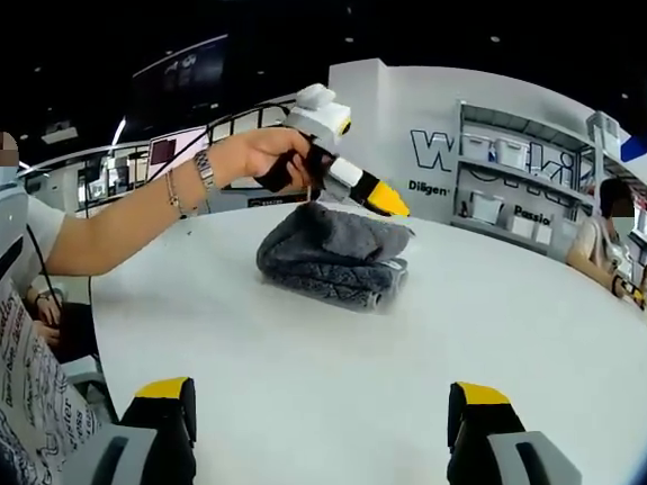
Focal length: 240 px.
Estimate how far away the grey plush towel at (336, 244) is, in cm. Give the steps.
True size ≈ 10.9 cm
Opposite edges: (322, 299), (345, 213)
Size in the image = √((345 - 322)² + (299 - 213)²) = 89 px
Distance from the camera = focal length × true size / size in the image = 240 × 10.9 / 89 = 29.4 cm
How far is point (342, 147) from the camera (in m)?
2.70
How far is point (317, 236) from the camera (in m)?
0.29
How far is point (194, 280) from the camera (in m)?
0.32
